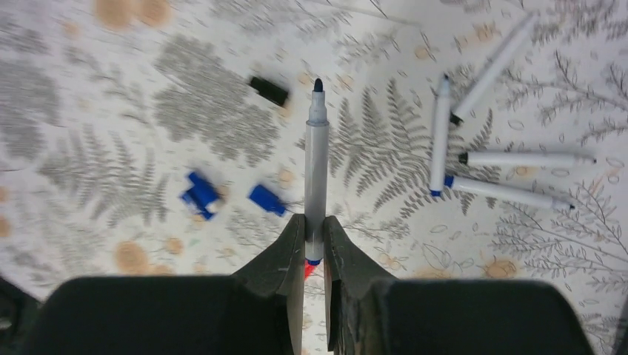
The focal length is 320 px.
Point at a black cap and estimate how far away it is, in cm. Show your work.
Position in the image: (269, 91)
Endpoints: (250, 79), (286, 99)
Apparent span = √((286 - 250)² + (99 - 79)²) = 41 px
Real span ≈ 3.4 cm
Distance from the camera = focal length × real span / apparent span = 320 × 3.4 / 41 = 26.5 cm
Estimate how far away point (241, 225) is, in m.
0.29
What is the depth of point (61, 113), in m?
0.31
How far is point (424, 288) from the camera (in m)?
0.03
